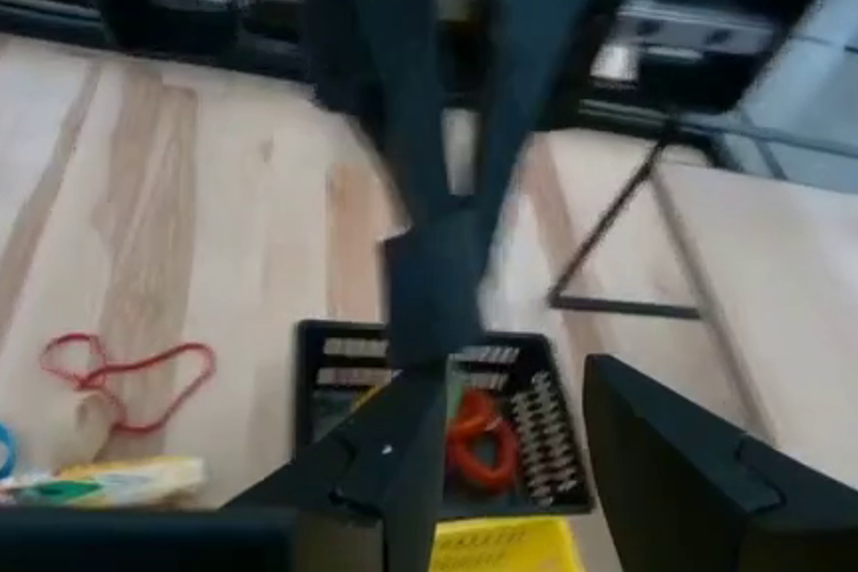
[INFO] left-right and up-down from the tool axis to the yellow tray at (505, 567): 0.6 inches to the right; 8.6 inches down
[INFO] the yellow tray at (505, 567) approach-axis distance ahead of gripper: 6.8 inches
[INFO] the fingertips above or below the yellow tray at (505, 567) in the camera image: above
